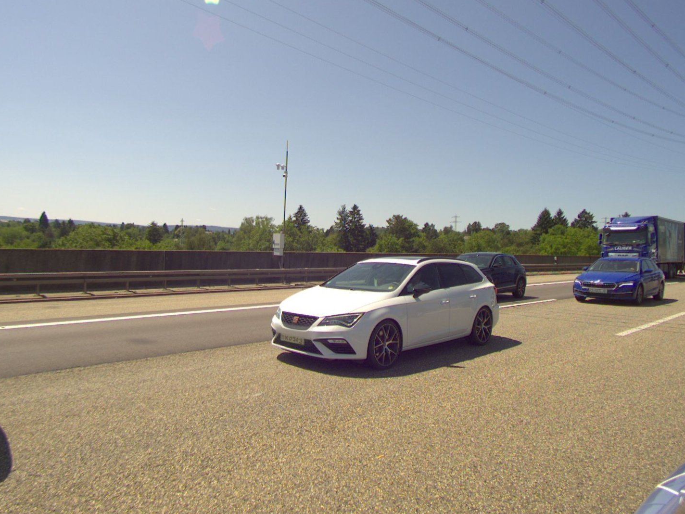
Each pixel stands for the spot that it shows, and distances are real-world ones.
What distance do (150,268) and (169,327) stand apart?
336 inches

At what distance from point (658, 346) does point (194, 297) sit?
459 inches

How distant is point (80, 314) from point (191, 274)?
600cm

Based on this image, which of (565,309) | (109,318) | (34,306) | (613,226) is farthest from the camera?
(613,226)

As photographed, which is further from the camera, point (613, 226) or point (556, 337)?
point (613, 226)

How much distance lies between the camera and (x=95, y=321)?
936cm

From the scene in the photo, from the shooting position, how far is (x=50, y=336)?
24.8 feet

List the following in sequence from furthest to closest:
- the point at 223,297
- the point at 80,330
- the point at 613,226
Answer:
the point at 613,226
the point at 223,297
the point at 80,330

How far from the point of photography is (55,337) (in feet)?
24.5

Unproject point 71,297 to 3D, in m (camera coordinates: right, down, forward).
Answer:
(-7.85, 1.12, 13.07)

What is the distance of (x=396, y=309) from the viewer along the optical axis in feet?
21.0

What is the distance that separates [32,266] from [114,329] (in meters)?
7.45

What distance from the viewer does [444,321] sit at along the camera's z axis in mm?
7268

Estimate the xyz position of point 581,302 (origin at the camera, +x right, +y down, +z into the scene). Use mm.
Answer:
(7281, 1344, 15691)

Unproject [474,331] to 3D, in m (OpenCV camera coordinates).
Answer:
(2.08, 1.16, 8.01)

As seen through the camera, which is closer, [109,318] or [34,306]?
[109,318]

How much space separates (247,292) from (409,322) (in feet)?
36.7

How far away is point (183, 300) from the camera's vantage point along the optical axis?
13.8 meters

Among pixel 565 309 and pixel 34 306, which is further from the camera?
pixel 565 309

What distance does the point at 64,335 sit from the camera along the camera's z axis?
7.71 m

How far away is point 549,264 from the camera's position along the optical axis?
126 feet

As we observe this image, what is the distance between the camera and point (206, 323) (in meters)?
9.43

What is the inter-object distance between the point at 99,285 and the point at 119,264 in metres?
0.93
